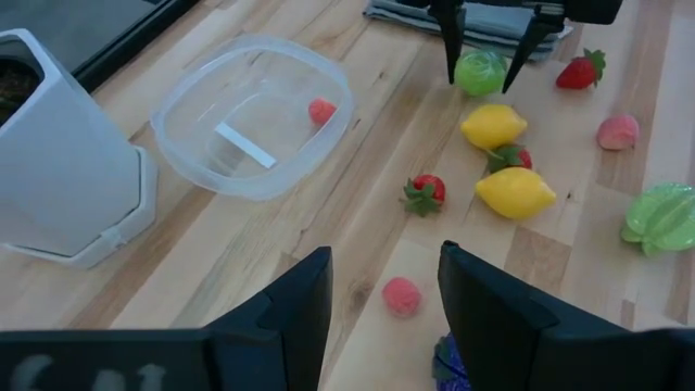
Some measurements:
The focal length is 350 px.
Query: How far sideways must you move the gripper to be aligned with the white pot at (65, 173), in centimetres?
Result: left 20.8 centimetres
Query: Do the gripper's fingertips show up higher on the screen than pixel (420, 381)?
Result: yes
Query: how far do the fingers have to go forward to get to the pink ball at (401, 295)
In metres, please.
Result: 0.128 metres
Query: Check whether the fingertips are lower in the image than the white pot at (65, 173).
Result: yes
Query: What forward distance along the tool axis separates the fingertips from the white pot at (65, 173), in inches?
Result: 5.3 inches
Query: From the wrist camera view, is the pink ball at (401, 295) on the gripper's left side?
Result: no
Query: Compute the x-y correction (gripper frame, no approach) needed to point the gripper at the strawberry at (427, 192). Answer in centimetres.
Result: right 5.3 centimetres; down 4.0 centimetres
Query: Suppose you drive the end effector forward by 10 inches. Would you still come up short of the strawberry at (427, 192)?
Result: no
